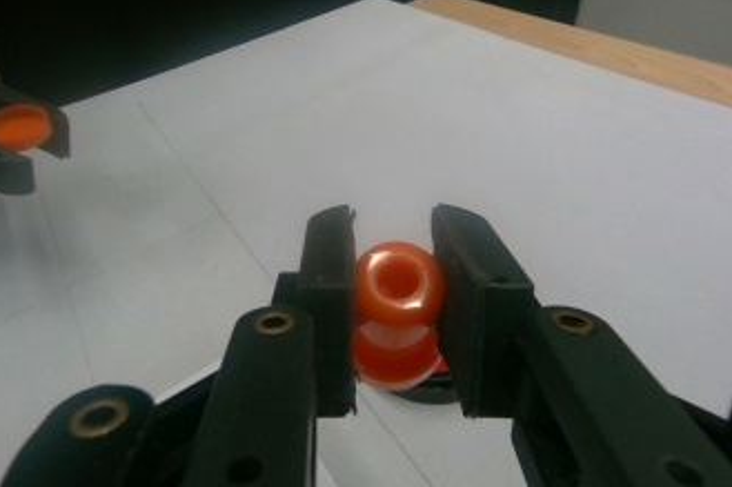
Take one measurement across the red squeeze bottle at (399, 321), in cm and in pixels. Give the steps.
Physical span ≈ 2.9 cm
Edge pixels: (399, 243), (399, 390)
Span in pixels = 390 - 243 = 147 px
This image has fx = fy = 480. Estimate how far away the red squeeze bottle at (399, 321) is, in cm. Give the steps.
Distance from the camera = focal length · physical span / span in pixels = 480 · 2.9 / 147 = 9.5 cm
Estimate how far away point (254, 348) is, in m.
0.06
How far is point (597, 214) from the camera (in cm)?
24.8
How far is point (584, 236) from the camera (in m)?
0.24
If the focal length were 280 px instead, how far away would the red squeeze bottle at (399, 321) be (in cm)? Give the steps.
Distance from the camera = focal length · physical span / span in pixels = 280 · 2.9 / 147 = 5.5 cm
